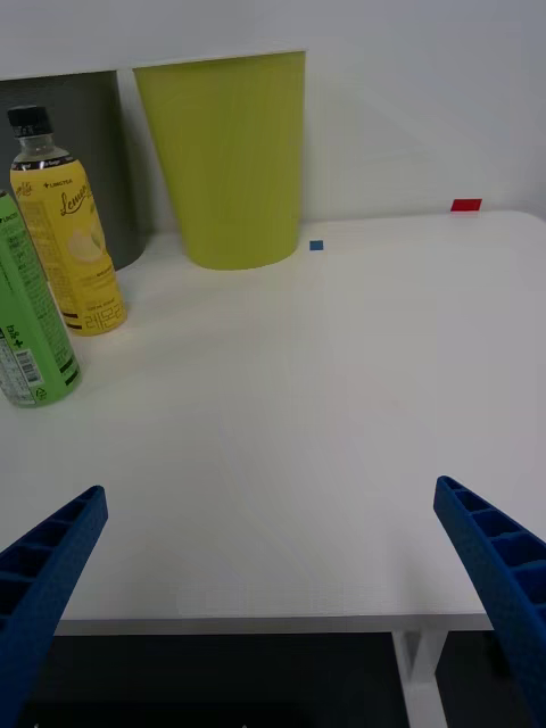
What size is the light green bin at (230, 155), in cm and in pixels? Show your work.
Real span ≈ 22.3 cm
Edge pixels: (219, 60), (239, 267)
Apparent span = √((239 - 219)² + (267 - 60)²) = 208 px
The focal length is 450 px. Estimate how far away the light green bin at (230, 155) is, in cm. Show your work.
Depth = focal length · real span / apparent span = 450 · 22.3 / 208 = 48.2 cm
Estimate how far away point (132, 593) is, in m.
0.236
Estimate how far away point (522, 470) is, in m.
0.282
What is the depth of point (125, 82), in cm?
59.4
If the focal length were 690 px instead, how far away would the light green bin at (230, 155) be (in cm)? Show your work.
Depth = focal length · real span / apparent span = 690 · 22.3 / 208 = 74.0 cm
